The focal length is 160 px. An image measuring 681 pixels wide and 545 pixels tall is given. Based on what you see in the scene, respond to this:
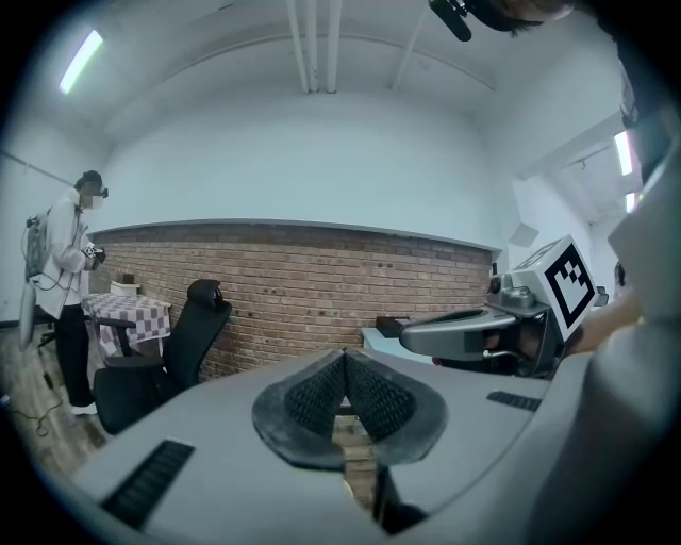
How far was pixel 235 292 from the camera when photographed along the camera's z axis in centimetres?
103.5

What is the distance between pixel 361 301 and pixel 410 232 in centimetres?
58.0

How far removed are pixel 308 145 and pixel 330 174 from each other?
0.310m

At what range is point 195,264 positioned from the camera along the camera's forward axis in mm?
1017

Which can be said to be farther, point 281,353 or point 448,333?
point 281,353

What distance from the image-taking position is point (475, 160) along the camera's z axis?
1.107 metres

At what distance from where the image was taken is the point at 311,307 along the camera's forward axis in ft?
3.512

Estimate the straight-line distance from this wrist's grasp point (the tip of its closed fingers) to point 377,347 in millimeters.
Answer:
741

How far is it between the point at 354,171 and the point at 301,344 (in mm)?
1247

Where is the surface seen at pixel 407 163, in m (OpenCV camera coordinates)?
(0.492, -0.813, 1.035)

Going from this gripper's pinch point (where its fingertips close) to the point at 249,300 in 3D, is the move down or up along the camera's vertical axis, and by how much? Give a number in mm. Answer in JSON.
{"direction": "down", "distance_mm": 156}

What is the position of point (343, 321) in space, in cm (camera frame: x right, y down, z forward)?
(1.0, 35.1, 108.1)

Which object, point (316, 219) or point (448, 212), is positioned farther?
point (448, 212)

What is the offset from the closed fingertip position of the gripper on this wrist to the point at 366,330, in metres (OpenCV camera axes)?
(0.155, 0.338, 0.907)

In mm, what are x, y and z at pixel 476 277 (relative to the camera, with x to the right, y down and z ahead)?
(1185, 55, 1182)

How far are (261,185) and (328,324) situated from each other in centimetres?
104.8

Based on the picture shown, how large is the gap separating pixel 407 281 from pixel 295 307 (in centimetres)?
81.4

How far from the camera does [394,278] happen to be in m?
1.123

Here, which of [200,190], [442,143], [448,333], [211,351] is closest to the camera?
[448,333]

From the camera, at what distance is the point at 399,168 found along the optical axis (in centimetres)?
102.7

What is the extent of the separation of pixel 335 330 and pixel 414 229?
0.873 metres

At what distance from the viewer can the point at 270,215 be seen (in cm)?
94.3

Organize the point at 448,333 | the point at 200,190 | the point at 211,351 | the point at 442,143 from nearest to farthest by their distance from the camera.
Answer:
the point at 448,333, the point at 200,190, the point at 211,351, the point at 442,143

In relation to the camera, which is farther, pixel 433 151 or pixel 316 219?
pixel 433 151

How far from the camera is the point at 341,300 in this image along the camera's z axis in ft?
3.568

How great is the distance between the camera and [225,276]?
1.034 meters

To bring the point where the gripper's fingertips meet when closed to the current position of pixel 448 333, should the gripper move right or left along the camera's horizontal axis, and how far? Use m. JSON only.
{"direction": "right", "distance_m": 0.081}
